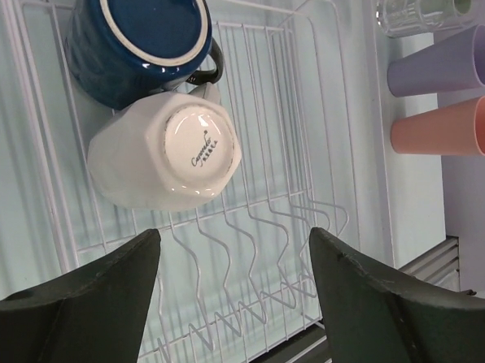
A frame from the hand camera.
Query: To get the white mug more centred, should the arm rotate the camera a bit right?
(A) yes
(B) no
Result: B
Query: If I poke the white mug on its left side, will it slide toward the centre of the photo?
(A) yes
(B) no
Result: A
